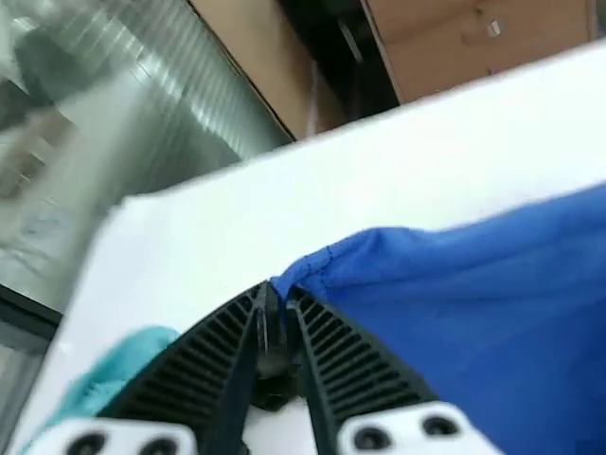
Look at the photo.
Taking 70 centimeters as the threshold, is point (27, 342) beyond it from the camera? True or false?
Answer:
false
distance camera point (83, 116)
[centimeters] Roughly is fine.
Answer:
76 centimeters
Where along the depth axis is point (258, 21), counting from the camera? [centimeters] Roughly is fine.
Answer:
159 centimeters
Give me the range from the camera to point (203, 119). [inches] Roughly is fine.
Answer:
43 inches
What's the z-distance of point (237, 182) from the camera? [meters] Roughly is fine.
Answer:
0.54 meters
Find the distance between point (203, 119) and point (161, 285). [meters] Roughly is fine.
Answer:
0.69 meters
